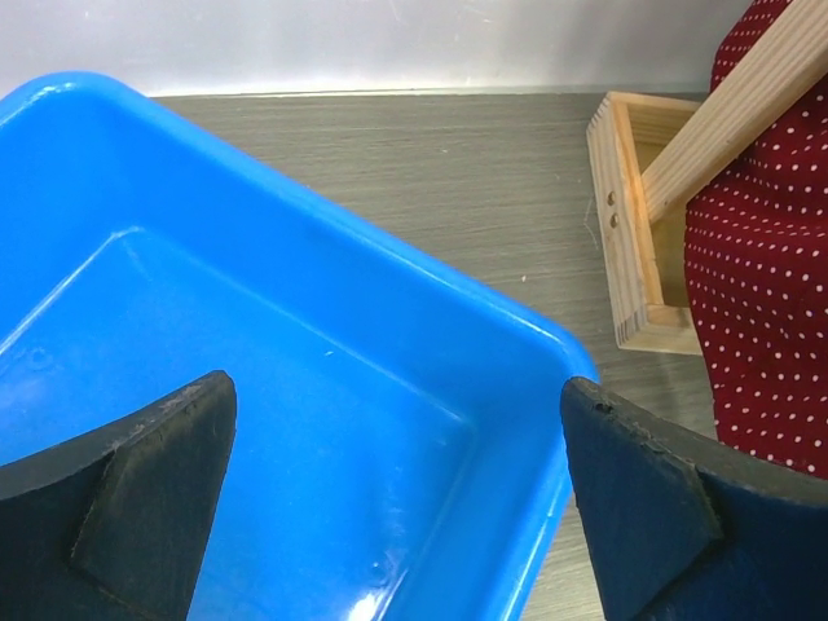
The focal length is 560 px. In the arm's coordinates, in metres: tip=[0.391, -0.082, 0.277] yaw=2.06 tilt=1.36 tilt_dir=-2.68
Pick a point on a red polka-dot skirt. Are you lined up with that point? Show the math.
Red polka-dot skirt: pixel (819, 242)
Where the gripper would land if it went straight down: (352, 516)
Error right in the image ~ 0.204 m
Error up in the image ~ 0.095 m
Image right, in the arm's axes = (cos(yaw), sin(yaw)) = (cos(2.06), sin(2.06)) = (-0.470, 0.883)
Image up, in the arm's axes = (-sin(yaw), cos(yaw)) = (-0.883, -0.470)
Move = error right * image right + error up * image up = 0.204 * (-0.470, 0.883) + 0.095 * (-0.883, -0.470) = (-0.180, 0.135) m
New position = tip + move = (0.391, -0.082) + (-0.180, 0.135) = (0.211, 0.053) m
Length of the move = sqrt((-0.180)**2 + 0.135**2) = 0.225 m
Lined up (within 0.02 m)? 0.225 >= 0.02, so no
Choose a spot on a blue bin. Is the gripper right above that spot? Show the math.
Blue bin: pixel (98, 261)
Where the gripper would land if it went straight down: (352, 516)
Error right in the image ~ -0.199 m
Error up in the image ~ 0.176 m
Image right, in the arm's axes = (cos(yaw), sin(yaw)) = (cos(2.06), sin(2.06)) = (-0.470, 0.883)
Image up, in the arm's axes = (-sin(yaw), cos(yaw)) = (-0.883, -0.470)
Move = error right * image right + error up * image up = -0.199 * (-0.470, 0.883) + 0.176 * (-0.883, -0.470) = (-0.062, -0.258) m
New position = tip + move = (0.391, -0.082) + (-0.062, -0.258) = (0.329, -0.340) m
Length of the move = sqrt((-0.062)**2 + (-0.258)**2) = 0.265 m
Lined up (within 0.02 m)? 0.265 >= 0.02, so no
